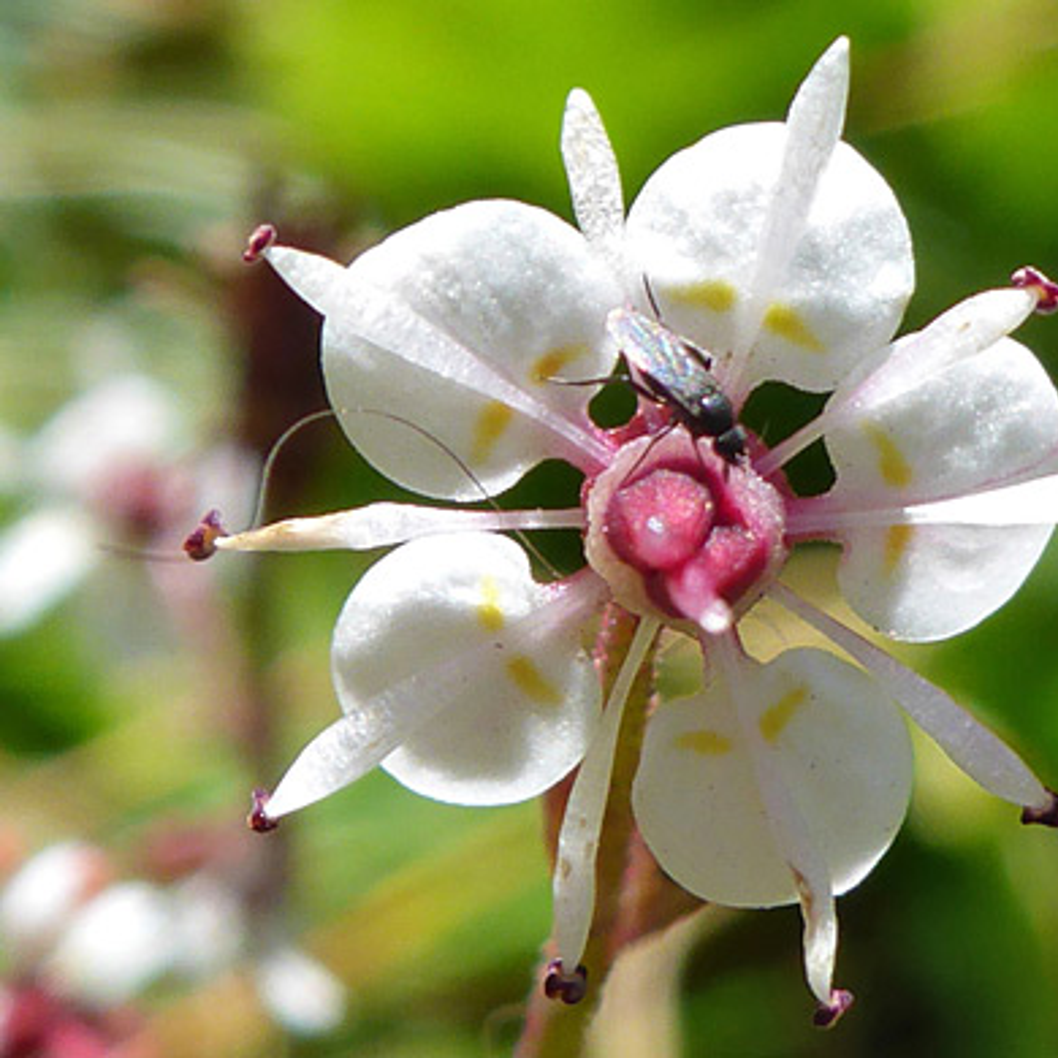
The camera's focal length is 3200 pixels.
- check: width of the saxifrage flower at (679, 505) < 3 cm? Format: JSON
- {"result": true}
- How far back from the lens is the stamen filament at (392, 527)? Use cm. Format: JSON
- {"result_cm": 3.5}
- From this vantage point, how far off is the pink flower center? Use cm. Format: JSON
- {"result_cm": 3.5}
